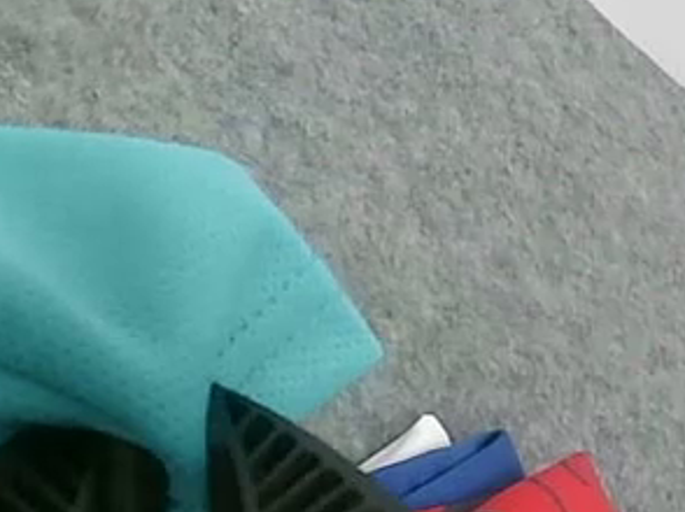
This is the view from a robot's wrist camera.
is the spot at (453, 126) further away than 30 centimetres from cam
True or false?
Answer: True
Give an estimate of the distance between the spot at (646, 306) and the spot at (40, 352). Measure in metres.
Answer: About 0.349 metres
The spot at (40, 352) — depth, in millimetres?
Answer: About 119 millimetres
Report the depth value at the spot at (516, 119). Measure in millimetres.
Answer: About 407 millimetres
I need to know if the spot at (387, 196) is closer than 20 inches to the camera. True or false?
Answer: True
